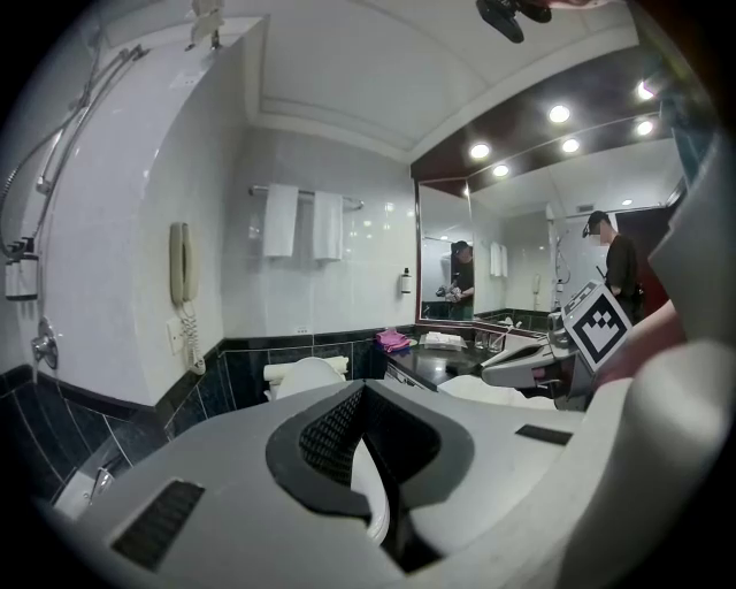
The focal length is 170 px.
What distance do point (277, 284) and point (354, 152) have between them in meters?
0.963

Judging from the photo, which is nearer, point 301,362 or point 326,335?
point 301,362

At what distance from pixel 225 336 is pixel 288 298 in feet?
1.226

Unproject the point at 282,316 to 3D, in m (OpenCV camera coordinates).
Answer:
(-0.421, 0.130, 0.832)

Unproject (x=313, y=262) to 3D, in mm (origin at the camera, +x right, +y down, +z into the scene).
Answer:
(-272, -152, 888)

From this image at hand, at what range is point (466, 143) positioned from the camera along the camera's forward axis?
786 mm

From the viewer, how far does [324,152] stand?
876mm

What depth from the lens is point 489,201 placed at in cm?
96.3

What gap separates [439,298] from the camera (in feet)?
3.769

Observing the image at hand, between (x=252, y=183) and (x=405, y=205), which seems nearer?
(x=252, y=183)

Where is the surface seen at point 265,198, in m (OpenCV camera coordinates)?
(-0.516, -0.482, 0.763)

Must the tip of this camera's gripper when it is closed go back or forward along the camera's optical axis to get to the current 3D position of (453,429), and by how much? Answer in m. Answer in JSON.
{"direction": "back", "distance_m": 0.060}

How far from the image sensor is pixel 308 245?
0.875 metres

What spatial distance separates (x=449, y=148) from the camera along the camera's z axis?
2.920 ft

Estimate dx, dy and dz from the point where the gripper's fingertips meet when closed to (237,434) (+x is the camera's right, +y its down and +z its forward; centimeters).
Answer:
(-5.3, -0.3, -6.7)

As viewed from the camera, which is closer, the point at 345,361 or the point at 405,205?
the point at 345,361

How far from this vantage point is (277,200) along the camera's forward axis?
2.365 feet

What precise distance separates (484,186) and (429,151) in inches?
18.38

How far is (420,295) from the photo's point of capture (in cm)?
118.6

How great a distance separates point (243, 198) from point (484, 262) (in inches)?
58.39

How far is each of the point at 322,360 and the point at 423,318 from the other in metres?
0.763

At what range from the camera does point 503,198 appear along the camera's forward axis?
0.910 meters

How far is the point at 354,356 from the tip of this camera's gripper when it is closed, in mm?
961

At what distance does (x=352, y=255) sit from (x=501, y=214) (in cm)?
103.8

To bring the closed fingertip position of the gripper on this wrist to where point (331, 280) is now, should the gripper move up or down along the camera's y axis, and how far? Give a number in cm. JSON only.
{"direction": "up", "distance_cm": 11.6}
